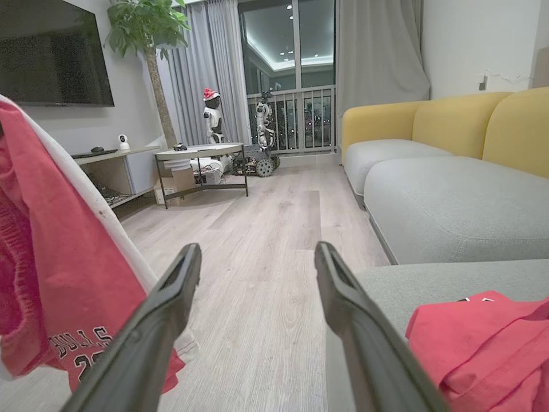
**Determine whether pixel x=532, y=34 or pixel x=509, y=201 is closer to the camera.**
Pixel x=509, y=201.

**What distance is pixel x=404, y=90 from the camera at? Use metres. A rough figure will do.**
About 3.1 metres.

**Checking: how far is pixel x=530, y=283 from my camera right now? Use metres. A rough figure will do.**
About 0.5 metres.

